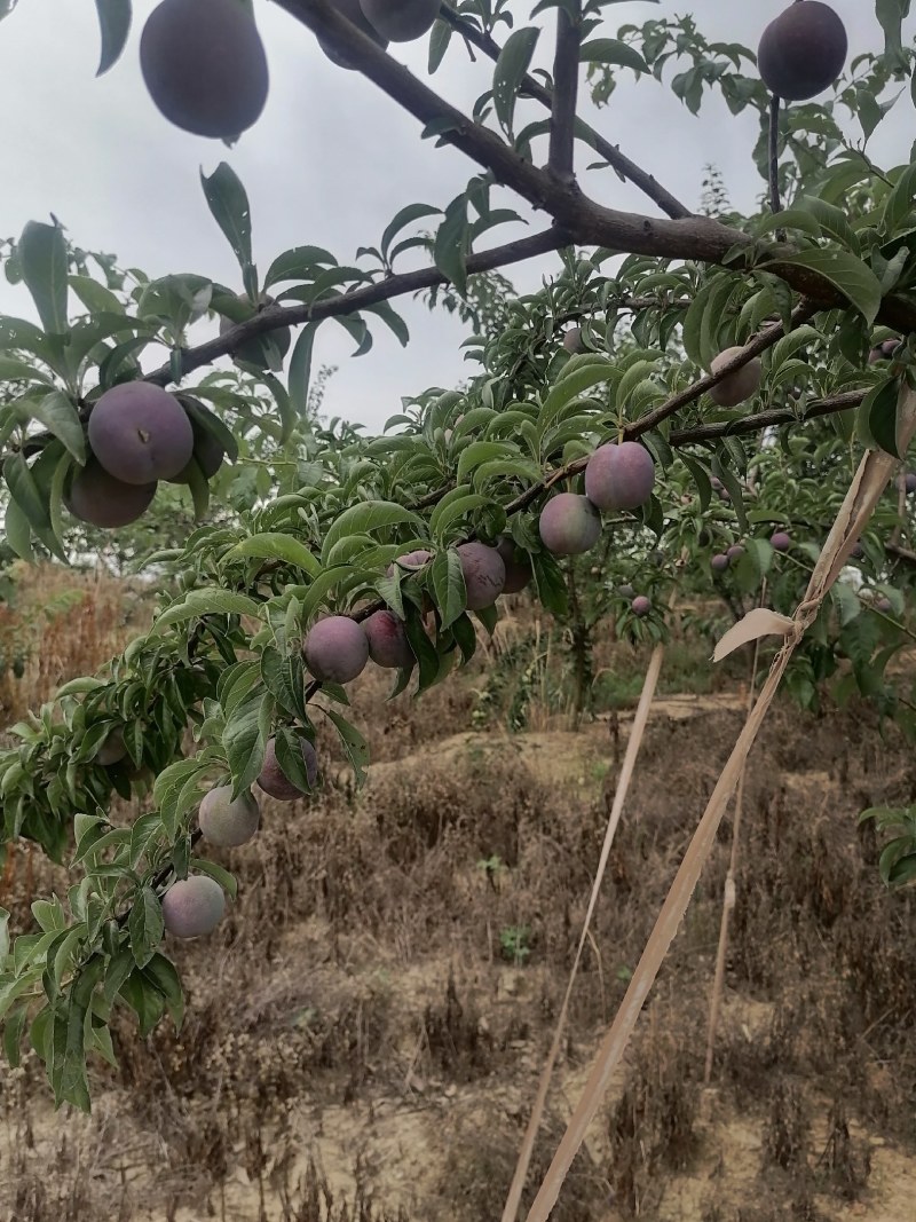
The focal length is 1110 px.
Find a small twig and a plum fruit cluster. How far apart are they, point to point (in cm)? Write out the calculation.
Small twig: pixel (774, 163), depth ≈ 67.9 cm
Plum fruit cluster: pixel (139, 454), depth ≈ 49.5 cm
Offset in the image plane ≈ 39.4 cm
Depth offset = 67.9 - 49.5 = 18.4 cm
Total distance = sqrt(offset in the image plane^2 + depth offset^2) = sqrt(39.4^2 + 18.4^2) = 43.5 cm
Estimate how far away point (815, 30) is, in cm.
68.6
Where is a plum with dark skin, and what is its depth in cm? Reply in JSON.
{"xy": [141, 433], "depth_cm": 49.7}
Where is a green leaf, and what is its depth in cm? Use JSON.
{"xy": [231, 213], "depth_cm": 52.8}
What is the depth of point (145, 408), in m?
0.497
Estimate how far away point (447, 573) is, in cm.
74.8
